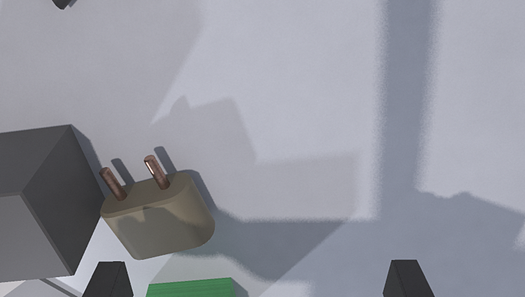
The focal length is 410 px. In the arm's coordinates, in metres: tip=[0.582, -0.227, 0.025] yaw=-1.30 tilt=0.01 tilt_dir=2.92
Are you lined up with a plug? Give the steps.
Plug: at (156, 213)
Going straight down, the gripper lands at: (258, 180)
Offset right in the image ≈ -0.040 m
Offset up in the image ≈ -0.001 m
Image right, in the arm's axes = (cos(yaw), sin(yaw)) = (cos(-1.30), sin(-1.30)) = (0.267, -0.964)
Image up, in the arm's axes = (-sin(yaw), cos(yaw)) = (0.964, 0.267)
Move = offset right × image right + offset up × image up = -0.040 × (0.267, -0.964) + (-0.001) × (0.964, 0.267) = (-0.012, 0.038) m
New position = tip + move = (0.582, -0.227) + (-0.012, 0.038) = (0.570, -0.189) m
Length of the move = √((-0.012)² + 0.038²) = 0.040 m
Lined up (within 0.02 m)? 0.040 ≥ 0.02, so no
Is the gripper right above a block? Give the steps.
Block: at (45, 203)
Going straight down, the gripper lands at: (258, 180)
Offset right in the image ≈ -0.070 m
Offset up in the image ≈ 0.017 m (as if seen from straight overhead; perspective puts the point's pixel below the landing spot)
Image right, in the arm's axes = (cos(yaw), sin(yaw)) = (cos(-1.30), sin(-1.30)) = (0.267, -0.964)
Image up, in the arm's axes = (-sin(yaw), cos(yaw)) = (0.964, 0.267)
Move = offset right × image right + offset up × image up = -0.070 × (0.267, -0.964) + 0.017 × (0.964, 0.267) = (-0.002, 0.072) m
New position = tip + move = (0.582, -0.227) + (-0.002, 0.072) = (0.580, -0.155) m
Length of the move = √((-0.002)² + 0.072²) = 0.072 m
Lined up (within 0.02 m)? 0.072 ≥ 0.02, so no
